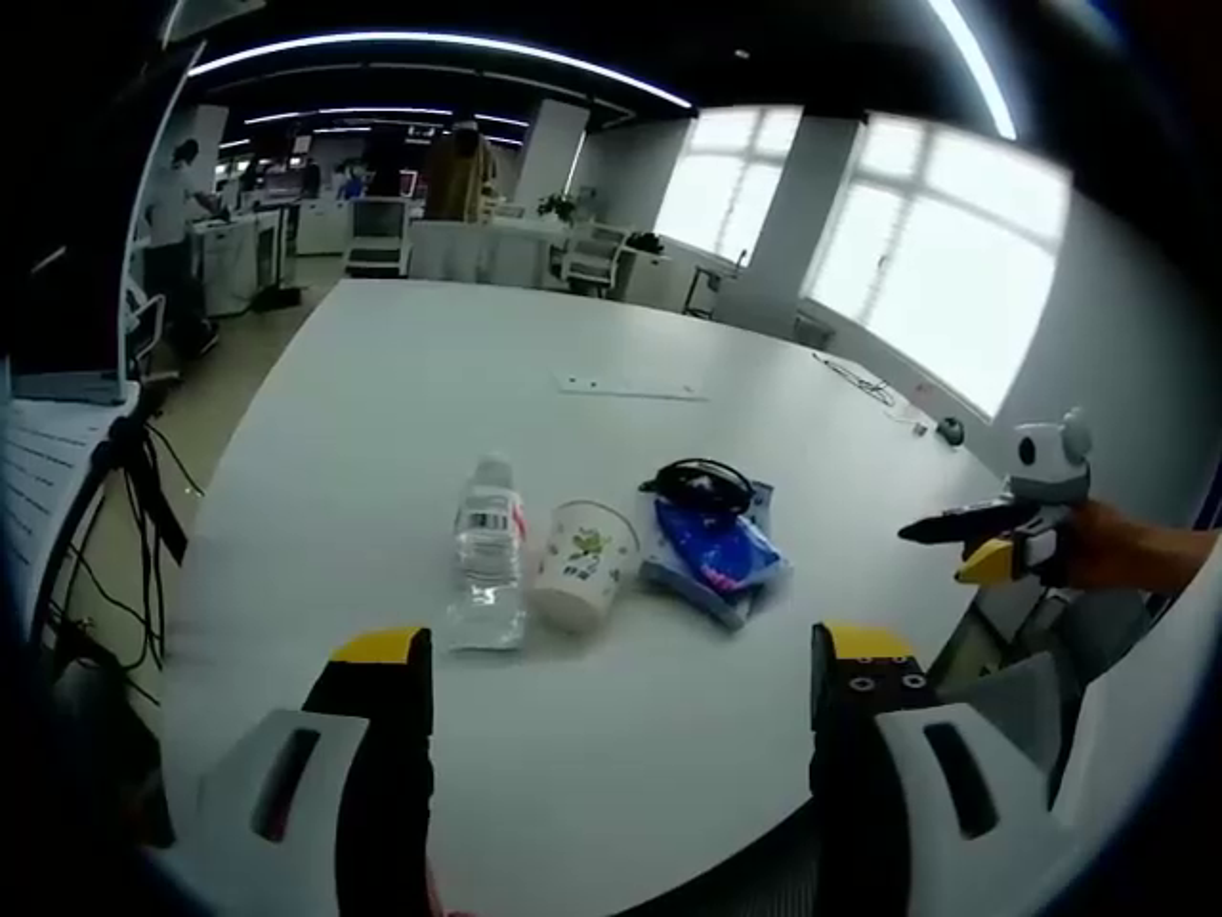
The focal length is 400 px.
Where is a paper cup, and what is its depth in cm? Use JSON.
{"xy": [583, 564], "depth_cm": 26.2}
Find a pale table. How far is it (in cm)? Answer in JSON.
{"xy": [382, 383], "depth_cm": 46.2}
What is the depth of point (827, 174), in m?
2.24
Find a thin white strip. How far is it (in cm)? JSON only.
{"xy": [631, 388], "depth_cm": 65.5}
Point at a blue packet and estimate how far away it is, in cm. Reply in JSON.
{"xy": [711, 554], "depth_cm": 35.8}
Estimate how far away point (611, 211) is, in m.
5.00
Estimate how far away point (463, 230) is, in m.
0.98
